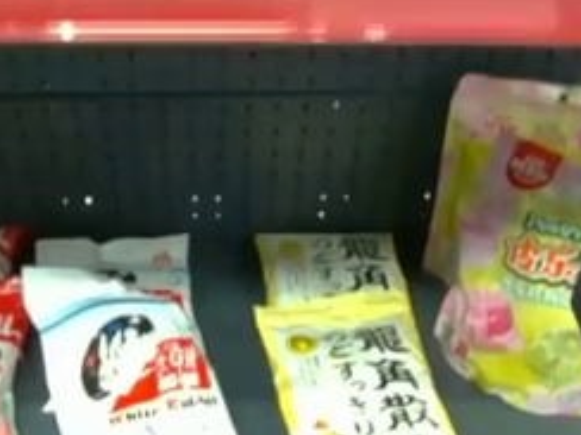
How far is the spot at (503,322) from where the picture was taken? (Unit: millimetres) Maybe 584 millimetres.
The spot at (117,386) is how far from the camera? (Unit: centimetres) Looks like 53.5 centimetres.
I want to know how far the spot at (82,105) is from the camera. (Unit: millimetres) The depth is 613 millimetres.
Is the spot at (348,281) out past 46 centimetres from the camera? Yes.
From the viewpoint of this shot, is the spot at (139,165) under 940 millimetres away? Yes.
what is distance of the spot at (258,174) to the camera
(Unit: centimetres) 67.2 centimetres, roughly.
